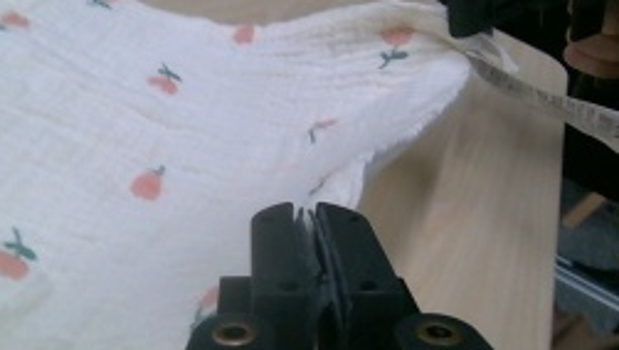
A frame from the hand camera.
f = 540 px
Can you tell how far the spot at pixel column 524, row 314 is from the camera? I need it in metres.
Somewhere near 0.272 metres.
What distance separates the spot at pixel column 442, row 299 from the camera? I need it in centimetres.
The spot at pixel column 442, row 299 sits about 26.0 centimetres away.
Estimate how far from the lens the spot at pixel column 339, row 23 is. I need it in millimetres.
Looks like 333 millimetres.
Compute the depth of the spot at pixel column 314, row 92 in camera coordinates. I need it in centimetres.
About 31.3 centimetres from the camera.
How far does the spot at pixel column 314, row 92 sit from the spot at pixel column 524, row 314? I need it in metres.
roughly 0.161 metres
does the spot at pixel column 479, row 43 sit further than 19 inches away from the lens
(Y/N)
N
